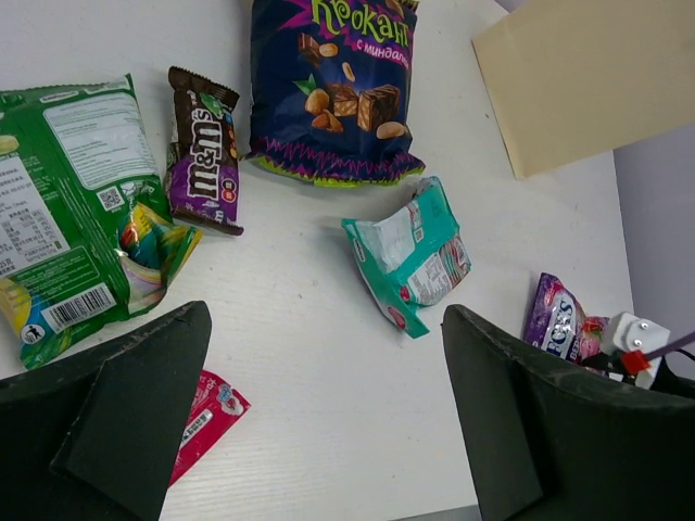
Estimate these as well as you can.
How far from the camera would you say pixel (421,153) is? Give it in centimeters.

Looks like 49.3 centimeters.

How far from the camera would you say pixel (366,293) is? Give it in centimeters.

Looks like 41.0 centimeters.

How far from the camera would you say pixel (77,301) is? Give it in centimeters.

Looks like 25.1 centimeters.

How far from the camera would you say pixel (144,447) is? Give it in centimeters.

Looks like 10.4 centimeters.

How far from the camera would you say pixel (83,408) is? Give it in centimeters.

Looks like 8.0 centimeters.

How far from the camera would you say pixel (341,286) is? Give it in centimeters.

Looks like 39.5 centimeters.

